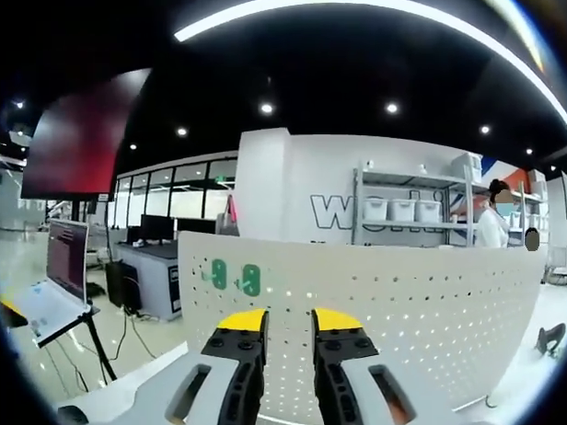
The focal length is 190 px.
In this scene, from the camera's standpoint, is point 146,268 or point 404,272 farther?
point 146,268

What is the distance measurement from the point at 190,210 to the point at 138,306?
2442 mm

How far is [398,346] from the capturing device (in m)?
0.18

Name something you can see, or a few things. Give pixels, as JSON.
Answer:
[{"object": "laptop", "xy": [56, 277]}]

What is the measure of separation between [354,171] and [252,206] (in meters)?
1.48

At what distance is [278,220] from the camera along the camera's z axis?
2494 millimetres

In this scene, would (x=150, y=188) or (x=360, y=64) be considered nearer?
(x=360, y=64)

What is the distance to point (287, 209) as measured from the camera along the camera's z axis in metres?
2.73

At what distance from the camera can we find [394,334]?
0.602 ft

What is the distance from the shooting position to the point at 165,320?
164.2 cm

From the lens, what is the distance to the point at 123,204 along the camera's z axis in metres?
4.15

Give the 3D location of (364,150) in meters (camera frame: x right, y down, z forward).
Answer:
(1.155, -0.908, 2.544)

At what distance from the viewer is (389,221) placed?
6.030 ft

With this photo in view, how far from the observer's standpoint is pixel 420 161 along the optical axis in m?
2.30

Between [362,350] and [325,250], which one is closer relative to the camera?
[362,350]

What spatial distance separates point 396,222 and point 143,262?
281.4 cm

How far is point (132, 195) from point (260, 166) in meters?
4.32

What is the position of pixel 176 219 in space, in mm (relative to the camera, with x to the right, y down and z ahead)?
(-2212, 125, 3582)
